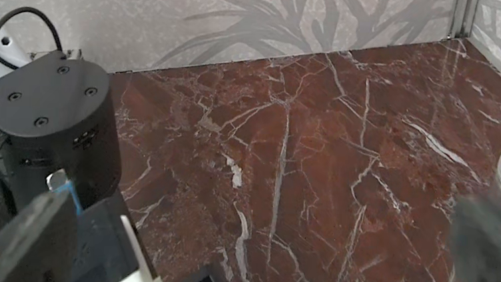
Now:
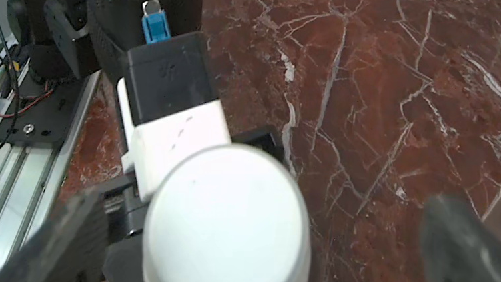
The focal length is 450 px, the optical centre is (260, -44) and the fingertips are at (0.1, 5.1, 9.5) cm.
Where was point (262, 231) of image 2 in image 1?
out of view
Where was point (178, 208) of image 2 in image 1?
out of view
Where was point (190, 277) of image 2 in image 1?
out of view
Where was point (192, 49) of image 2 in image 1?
[103, 220]
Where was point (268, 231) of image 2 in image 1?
out of view
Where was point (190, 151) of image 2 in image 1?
out of view
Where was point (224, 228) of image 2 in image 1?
out of view
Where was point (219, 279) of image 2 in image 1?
out of view
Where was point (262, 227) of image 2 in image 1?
out of view
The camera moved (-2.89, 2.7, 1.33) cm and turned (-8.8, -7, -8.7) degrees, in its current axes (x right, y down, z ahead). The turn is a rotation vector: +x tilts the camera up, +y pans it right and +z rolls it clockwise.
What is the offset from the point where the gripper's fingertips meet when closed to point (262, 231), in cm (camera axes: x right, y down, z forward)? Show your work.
In image 1: out of view, so can't triangulate
Depth by eye ≈ 10.4 cm
Right of the camera ≈ 0.1 cm
Down from the camera ≈ 5.9 cm
From the fingertips = (right, down, depth) - fingertips = (0.1, 5.9, 10.4) - (0.1, 5.1, 9.5) = (0.0, 0.8, 0.9) cm
Between the fingers? maybe
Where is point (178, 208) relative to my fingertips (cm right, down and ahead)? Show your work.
In image 1: out of view, so can't triangulate
Depth by eye ≈ 10.8 cm
Right of the camera ≈ -1.9 cm
Down from the camera ≈ 5.6 cm
From the fingertips = (right, down, depth) - fingertips = (-1.9, 5.6, 10.8) - (0.1, 5.1, 9.5) = (-2.0, 0.5, 1.3) cm
Between the fingers? maybe
